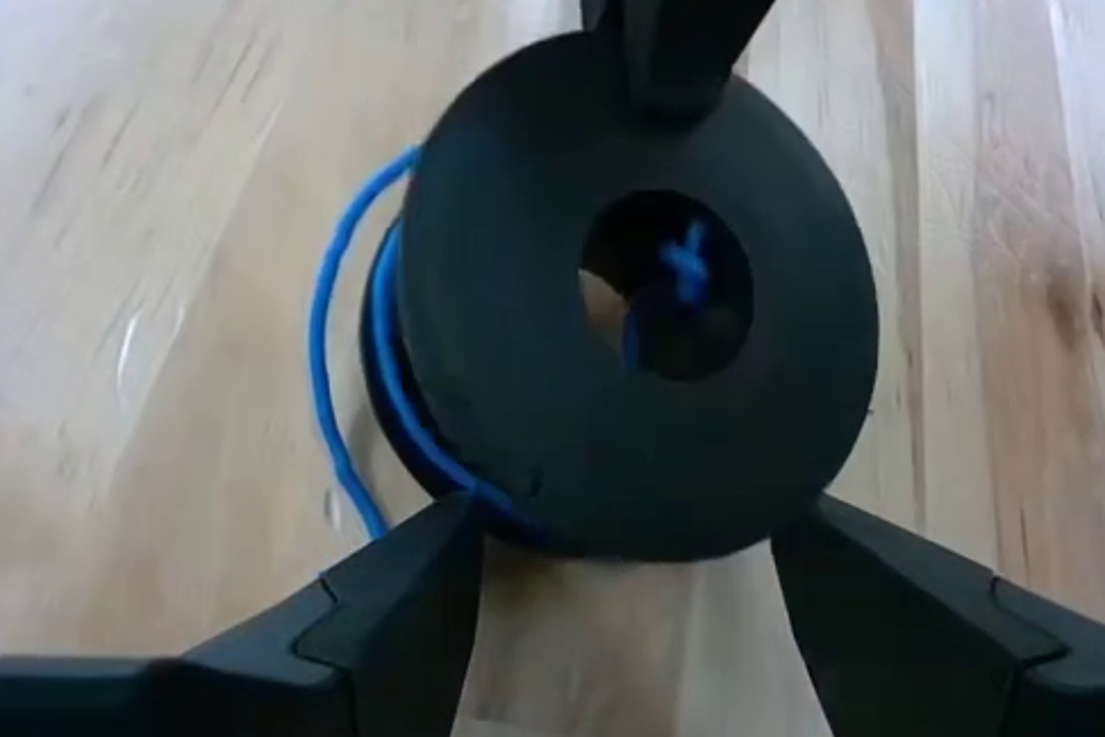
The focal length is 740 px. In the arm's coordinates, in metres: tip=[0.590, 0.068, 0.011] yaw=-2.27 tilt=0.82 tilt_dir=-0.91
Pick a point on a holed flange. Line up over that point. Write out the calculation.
Holed flange: pixel (628, 294)
Spot straight below the gripper: (620, 516)
Gap right in the picture ≈ -0.003 m
Gap up in the picture ≈ 0.026 m
Picture right, in the arm's axes = (cos(yaw), sin(yaw)) = (cos(-2.27), sin(-2.27)) = (-0.644, -0.765)
Picture up, in the arm's axes = (-sin(yaw), cos(yaw)) = (0.765, -0.644)
Move = gap right × picture right + gap up × picture up = -0.003 × (-0.644, -0.765) + 0.026 × (0.765, -0.644) = (0.022, -0.014) m
Goal = tip + move = (0.590, 0.068) + (0.022, -0.014) = (0.612, 0.054) m
Distance to move = √(0.022² + (-0.014)²) = 0.026 m
Lined up before the move (within 0.02 m)? 0.026 ≥ 0.02, so no
